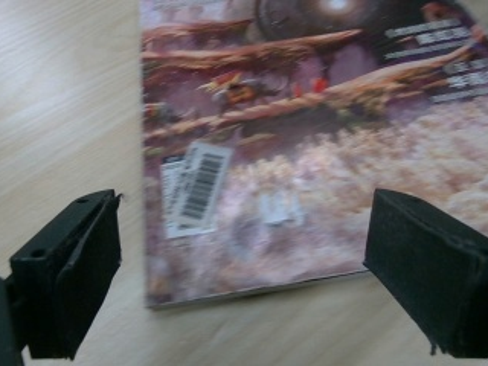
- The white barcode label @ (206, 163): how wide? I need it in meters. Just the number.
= 0.018
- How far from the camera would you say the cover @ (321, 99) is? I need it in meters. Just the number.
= 0.163
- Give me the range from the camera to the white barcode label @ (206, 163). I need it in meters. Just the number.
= 0.151
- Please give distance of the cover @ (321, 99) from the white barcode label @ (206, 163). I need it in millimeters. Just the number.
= 66
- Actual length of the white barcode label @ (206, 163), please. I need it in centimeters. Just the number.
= 3.9
